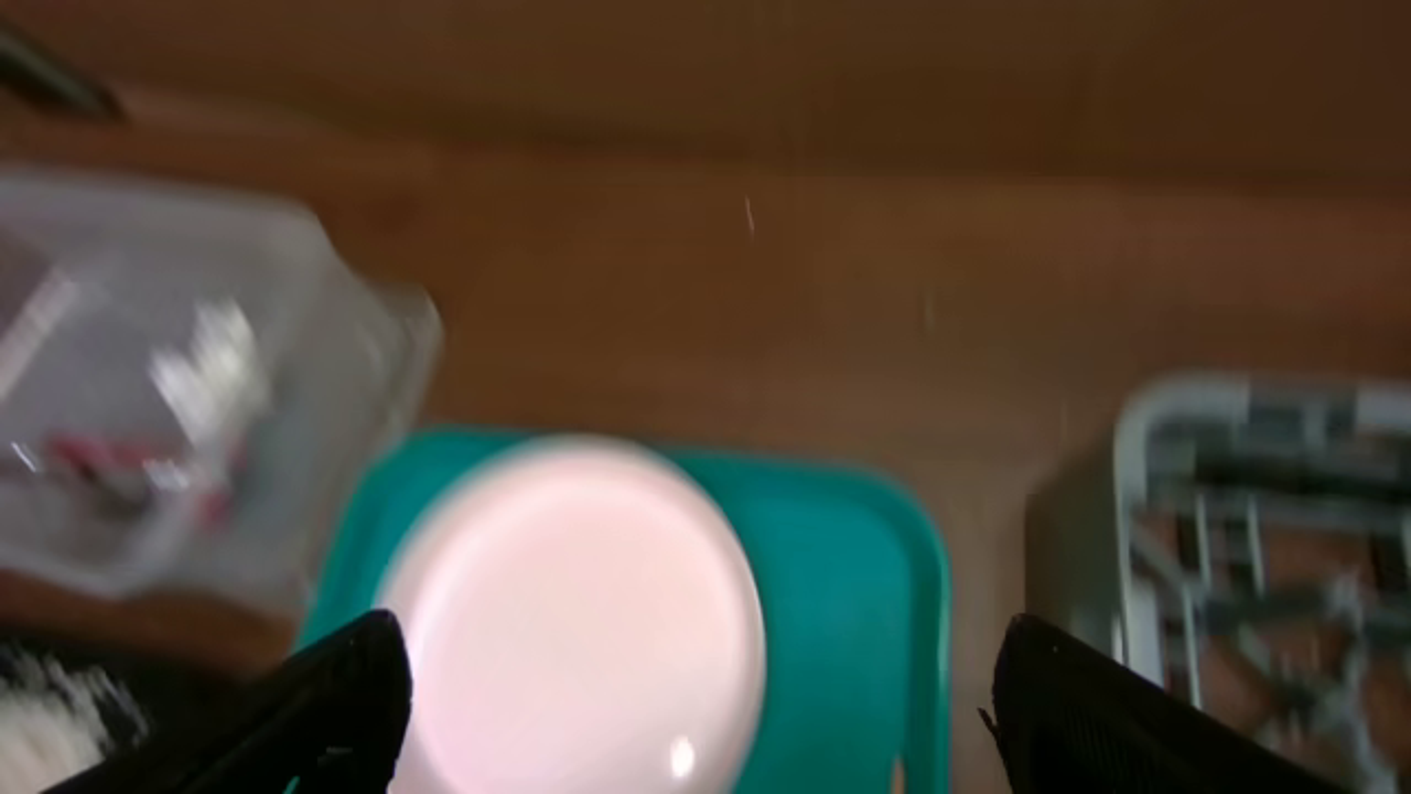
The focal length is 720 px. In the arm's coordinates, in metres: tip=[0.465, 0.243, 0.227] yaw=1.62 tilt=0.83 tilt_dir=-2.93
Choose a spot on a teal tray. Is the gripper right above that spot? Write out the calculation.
Teal tray: pixel (841, 541)
Where the gripper would land: (793, 675)
Offset right in the image ~ 0.024 m
Offset up in the image ~ 0.058 m
Image right, in the arm's axes = (cos(yaw), sin(yaw)) = (cos(1.62), sin(1.62)) = (-0.049, 0.999)
Image up, in the arm's axes = (-sin(yaw), cos(yaw)) = (-0.999, -0.049)
Move = offset right * image right + offset up * image up = 0.024 * (-0.049, 0.999) + 0.058 * (-0.999, -0.049) = (-0.059, 0.021) m
Goal = tip + move = (0.465, 0.243) + (-0.059, 0.021) = (0.406, 0.264) m
Distance to move = sqrt((-0.059)**2 + 0.021**2) = 0.063 m
Lined up (within 0.02 m)? 0.063 >= 0.02, so no
